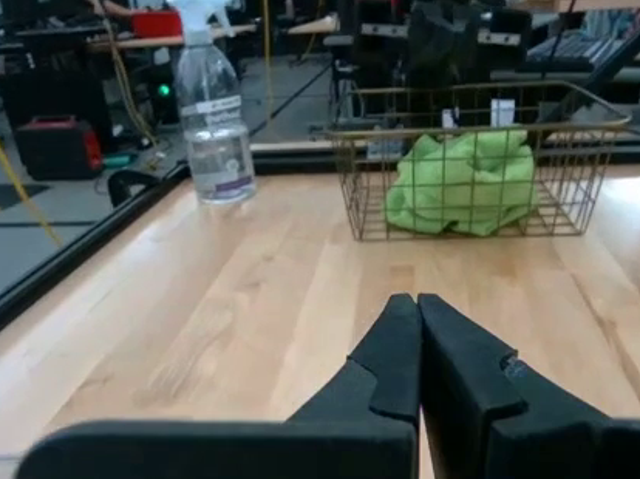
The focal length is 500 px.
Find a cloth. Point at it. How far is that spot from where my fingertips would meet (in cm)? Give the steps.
Where the fingertips would meet: at (416, 327), depth ≈ 11.0 cm
Cloth: at (461, 190), depth ≈ 50.6 cm
Forward = object depth − fingertip depth = 50.6 − 11.0 = 39.6 cm
Right of the fingertips ≈ 8.2 cm
Down from the fingertips ≈ -6.9 cm
Total distance = √(forward² + right² + down²) = √(39.6² + 8.2² + (-6.9)²) = 41.0 cm
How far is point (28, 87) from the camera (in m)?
3.79
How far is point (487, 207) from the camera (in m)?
0.52
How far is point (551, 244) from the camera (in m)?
0.51
